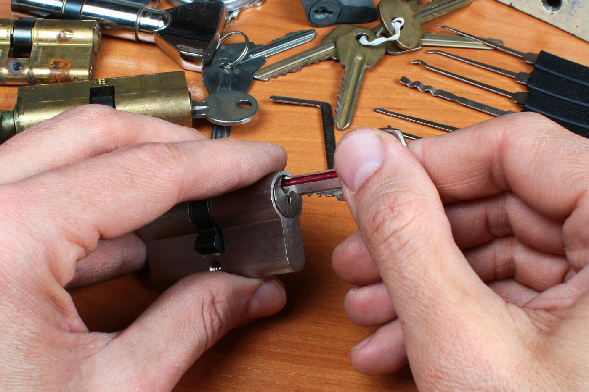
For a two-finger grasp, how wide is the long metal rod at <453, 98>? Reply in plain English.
I'd put it at 0.3 centimeters.

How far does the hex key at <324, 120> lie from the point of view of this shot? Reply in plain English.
Around 31.2 centimeters.

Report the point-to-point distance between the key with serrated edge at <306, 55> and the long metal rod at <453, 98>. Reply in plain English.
Looks like 7.0 centimeters.

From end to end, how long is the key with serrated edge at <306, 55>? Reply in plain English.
Around 5.2 centimeters, longest side.

